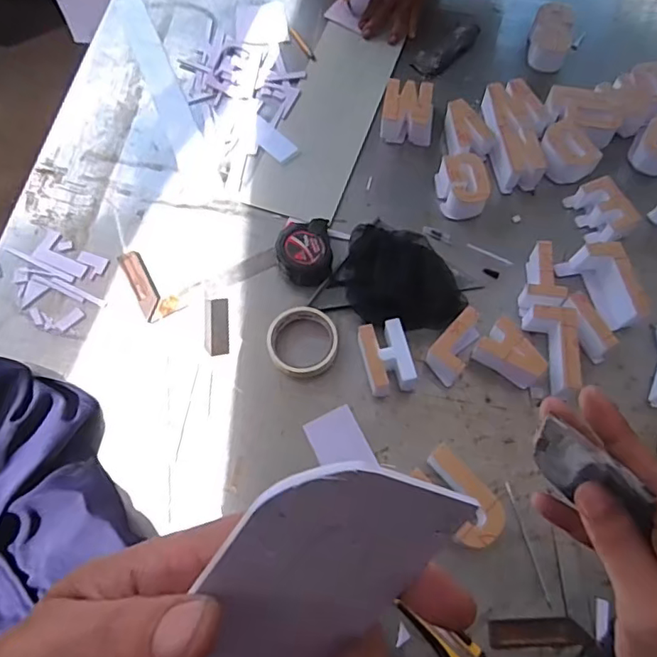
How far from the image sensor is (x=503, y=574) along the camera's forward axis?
62.5cm

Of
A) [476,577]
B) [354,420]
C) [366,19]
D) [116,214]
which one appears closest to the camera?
[476,577]

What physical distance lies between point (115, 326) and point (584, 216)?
0.690 m

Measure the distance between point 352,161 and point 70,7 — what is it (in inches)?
67.23

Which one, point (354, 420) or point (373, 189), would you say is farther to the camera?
point (373, 189)

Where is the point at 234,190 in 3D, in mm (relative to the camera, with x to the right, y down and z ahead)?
(-141, -209, 844)

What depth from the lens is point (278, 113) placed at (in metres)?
0.903

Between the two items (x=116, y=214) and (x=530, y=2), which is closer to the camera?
(x=116, y=214)

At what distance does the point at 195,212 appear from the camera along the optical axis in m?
0.829

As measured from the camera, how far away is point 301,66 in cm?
94.2

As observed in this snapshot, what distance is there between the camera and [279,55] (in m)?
0.952

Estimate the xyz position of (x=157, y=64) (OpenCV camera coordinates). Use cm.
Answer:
(-29.0, -44.8, 94.9)

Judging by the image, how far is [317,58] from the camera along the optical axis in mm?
954

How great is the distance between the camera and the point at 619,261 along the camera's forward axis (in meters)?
0.753

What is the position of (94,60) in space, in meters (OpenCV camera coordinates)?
(-0.398, -0.457, 0.956)

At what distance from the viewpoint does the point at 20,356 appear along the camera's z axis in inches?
29.55

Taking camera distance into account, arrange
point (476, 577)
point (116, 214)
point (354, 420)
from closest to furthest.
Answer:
point (476, 577) < point (354, 420) < point (116, 214)

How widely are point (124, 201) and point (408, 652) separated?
707 mm

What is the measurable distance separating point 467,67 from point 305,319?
1.830ft

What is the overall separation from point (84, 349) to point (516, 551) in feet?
1.968

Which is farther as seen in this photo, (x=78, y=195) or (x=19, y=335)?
(x=78, y=195)

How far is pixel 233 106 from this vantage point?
0.908 m

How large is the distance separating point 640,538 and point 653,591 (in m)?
0.021
